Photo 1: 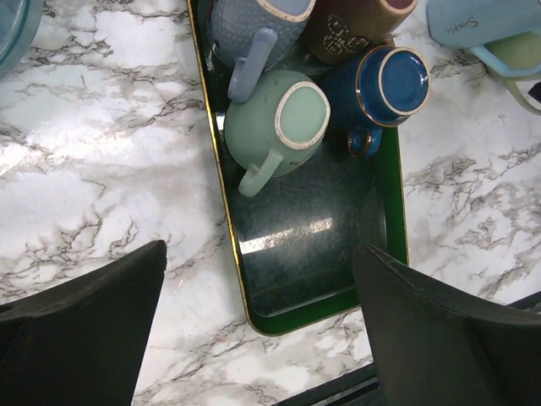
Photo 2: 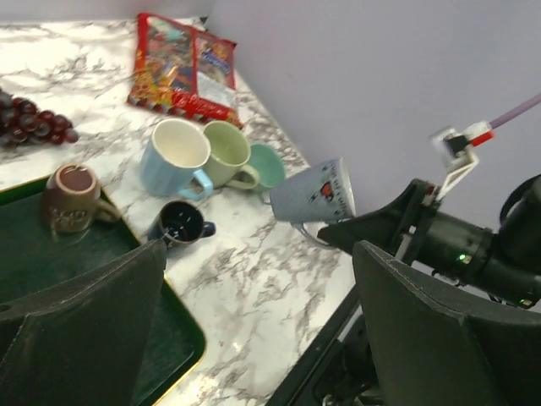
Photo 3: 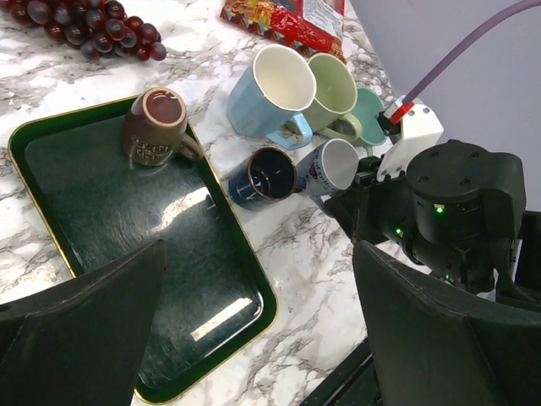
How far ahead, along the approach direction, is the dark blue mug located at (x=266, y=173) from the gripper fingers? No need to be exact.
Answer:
22 centimetres
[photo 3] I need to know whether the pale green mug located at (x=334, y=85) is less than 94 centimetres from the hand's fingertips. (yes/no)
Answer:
Yes
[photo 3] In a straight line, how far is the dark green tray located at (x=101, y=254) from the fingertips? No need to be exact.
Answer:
27 centimetres
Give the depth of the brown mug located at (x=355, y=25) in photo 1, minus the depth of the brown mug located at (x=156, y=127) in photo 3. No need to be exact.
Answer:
-7 centimetres
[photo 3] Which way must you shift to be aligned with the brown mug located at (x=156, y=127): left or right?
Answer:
Left
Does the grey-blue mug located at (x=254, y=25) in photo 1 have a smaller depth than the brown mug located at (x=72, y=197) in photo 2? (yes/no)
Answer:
Yes
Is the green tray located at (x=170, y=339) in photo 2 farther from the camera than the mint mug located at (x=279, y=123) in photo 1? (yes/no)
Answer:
Yes
